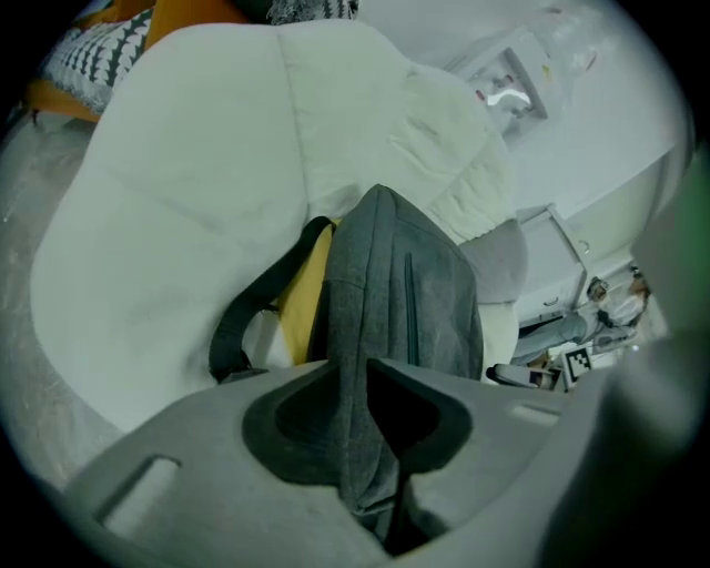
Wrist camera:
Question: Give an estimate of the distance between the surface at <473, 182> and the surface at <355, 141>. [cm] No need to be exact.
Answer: ~27cm.

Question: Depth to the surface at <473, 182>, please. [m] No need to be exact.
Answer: ~0.29m.

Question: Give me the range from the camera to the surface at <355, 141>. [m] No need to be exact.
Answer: ~0.20m.

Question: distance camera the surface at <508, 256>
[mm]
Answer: ~348mm.

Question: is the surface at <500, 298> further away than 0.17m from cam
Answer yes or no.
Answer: Yes.

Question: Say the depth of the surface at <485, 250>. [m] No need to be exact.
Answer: ~0.36m.

